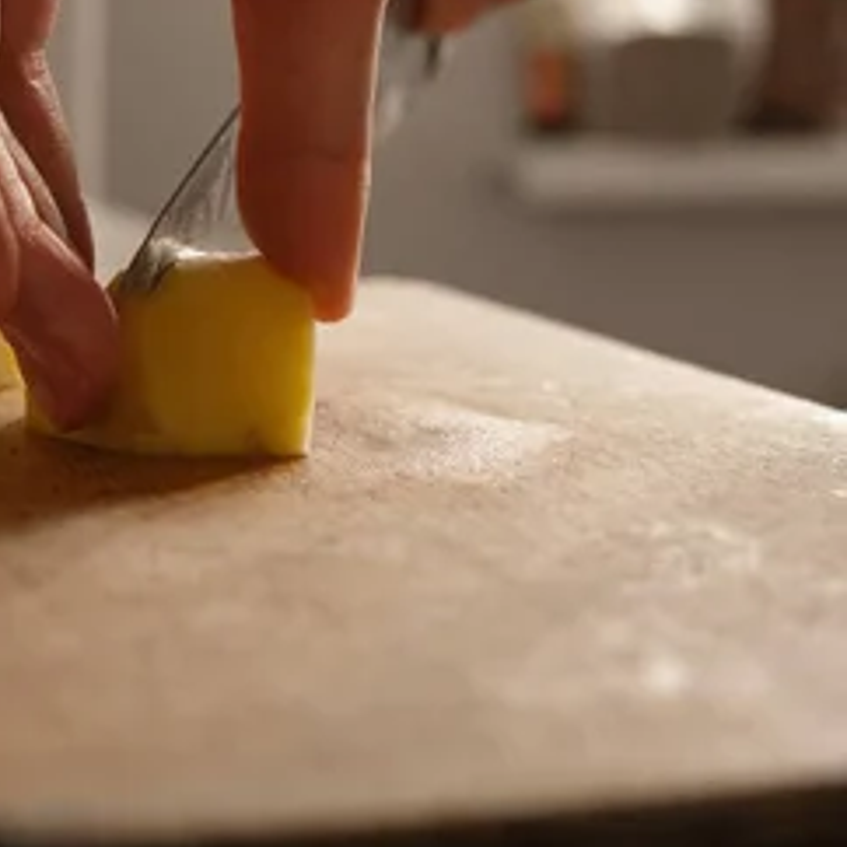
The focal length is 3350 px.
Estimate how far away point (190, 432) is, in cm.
48.9
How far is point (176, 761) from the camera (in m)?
0.36
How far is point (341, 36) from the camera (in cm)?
53.1
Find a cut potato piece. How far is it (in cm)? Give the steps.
Position in the image: (211, 365)
Endpoints: (82, 442), (306, 295)
Span in pixels = sqrt((306 - 82)**2 + (442 - 295)**2) = 268 px
Actual span ~ 3.9 cm
Distance = focal length * actual span / span in pixels = 3350 * 3.9 / 268 = 48.8 cm
